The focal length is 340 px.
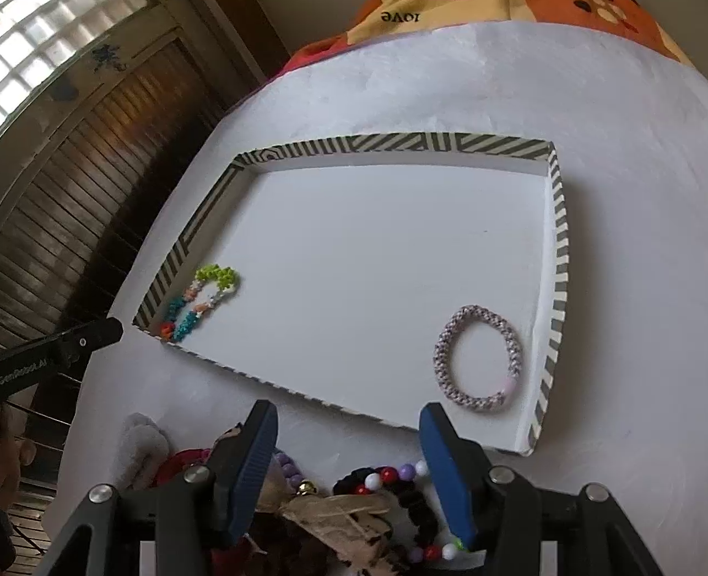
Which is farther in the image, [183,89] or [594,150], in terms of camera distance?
[183,89]

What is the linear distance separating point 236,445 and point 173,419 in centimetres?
20.5

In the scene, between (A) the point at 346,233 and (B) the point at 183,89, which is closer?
(A) the point at 346,233

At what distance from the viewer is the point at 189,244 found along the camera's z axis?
31.7 cm

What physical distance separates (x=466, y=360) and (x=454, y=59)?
33.5cm

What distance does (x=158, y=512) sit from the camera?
52 millimetres

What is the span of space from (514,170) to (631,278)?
5.12 inches

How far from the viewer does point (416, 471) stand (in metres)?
0.156

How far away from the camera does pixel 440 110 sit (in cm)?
31.7

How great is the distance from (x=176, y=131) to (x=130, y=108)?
0.369ft

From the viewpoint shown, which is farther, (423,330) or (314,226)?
(314,226)

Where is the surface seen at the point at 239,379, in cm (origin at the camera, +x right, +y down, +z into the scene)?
(-8.6, 6.7, 23.7)

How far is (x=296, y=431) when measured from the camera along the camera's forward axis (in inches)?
7.96

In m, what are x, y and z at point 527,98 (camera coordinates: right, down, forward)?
(0.179, -0.202, 0.279)

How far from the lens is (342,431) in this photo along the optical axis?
0.192 m

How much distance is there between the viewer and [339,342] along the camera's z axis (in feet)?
0.739

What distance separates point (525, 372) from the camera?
17.2 centimetres
